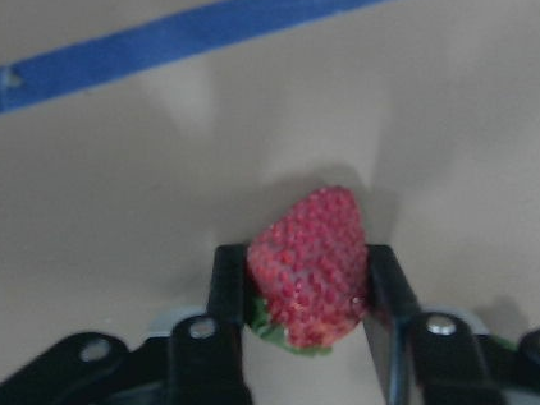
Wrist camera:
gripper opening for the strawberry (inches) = 1.1
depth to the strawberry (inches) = 5.3
